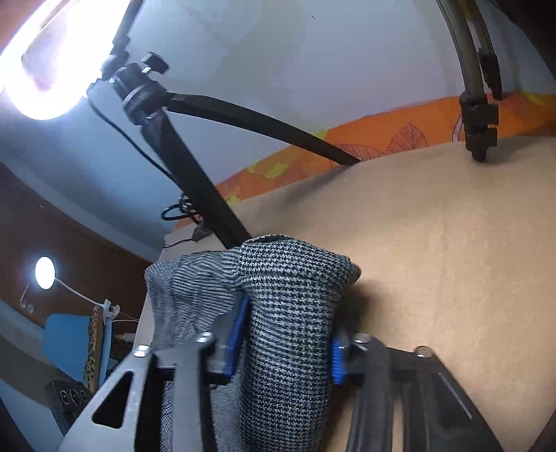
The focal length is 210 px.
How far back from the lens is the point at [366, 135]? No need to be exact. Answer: Approximately 18 cm.
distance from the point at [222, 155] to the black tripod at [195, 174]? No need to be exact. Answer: Approximately 23 cm.
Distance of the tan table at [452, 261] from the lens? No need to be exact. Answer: Approximately 9 cm.
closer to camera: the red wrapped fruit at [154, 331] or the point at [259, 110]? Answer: No red wrapped fruit visible.
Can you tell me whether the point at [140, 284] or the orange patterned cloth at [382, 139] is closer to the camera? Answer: The orange patterned cloth at [382, 139].
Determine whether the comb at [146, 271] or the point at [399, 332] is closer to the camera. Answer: Comb not visible.
